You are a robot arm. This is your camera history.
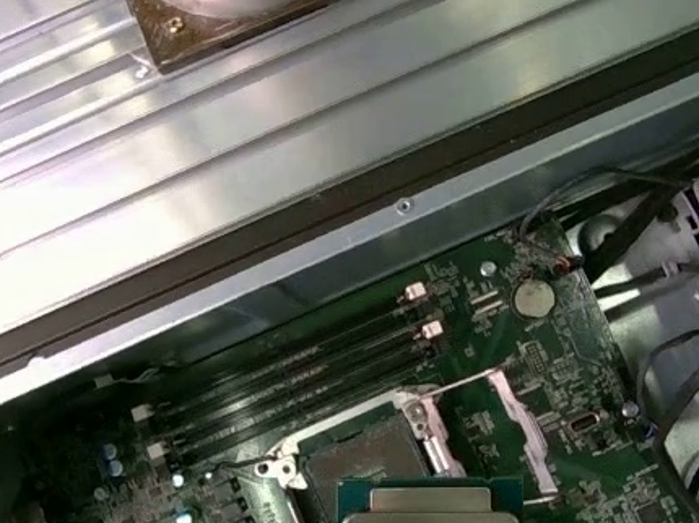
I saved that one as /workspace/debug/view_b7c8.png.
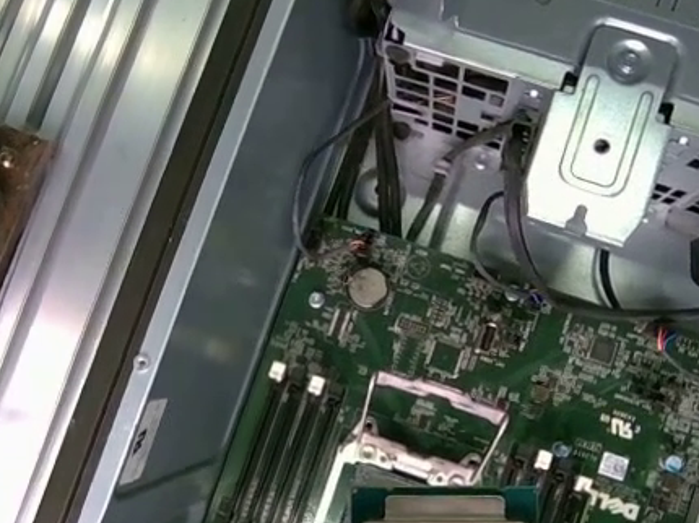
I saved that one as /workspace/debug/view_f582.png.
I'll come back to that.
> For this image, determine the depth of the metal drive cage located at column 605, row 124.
Its depth is about 9.8 in.
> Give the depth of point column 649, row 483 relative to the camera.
11.8 in from the camera.
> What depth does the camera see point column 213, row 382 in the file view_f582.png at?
The camera is 10.9 in from point column 213, row 382 in the file view_f582.png.
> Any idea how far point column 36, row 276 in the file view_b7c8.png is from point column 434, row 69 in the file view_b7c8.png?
That's roughly 10.1 in.
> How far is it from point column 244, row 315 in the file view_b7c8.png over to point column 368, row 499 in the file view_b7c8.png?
That's roughly 6.0 in.
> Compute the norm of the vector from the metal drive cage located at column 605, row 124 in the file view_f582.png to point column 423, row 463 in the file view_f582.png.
The distance is about 6.9 in.
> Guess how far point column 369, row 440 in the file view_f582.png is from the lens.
Somewhere near 12.1 in.
